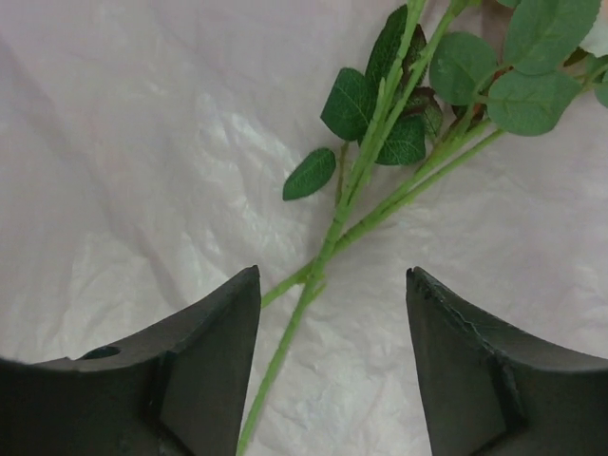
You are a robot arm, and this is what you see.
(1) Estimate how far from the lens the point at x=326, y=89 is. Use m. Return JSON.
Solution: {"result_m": 0.207}
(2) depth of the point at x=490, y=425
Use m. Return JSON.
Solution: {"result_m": 0.066}
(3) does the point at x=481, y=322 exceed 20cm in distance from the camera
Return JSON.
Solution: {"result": false}
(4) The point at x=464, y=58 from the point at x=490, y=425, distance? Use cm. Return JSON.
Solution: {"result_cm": 18.2}
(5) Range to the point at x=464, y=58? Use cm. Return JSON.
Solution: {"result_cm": 19.7}
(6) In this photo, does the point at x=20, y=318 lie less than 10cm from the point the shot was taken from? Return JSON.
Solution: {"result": false}
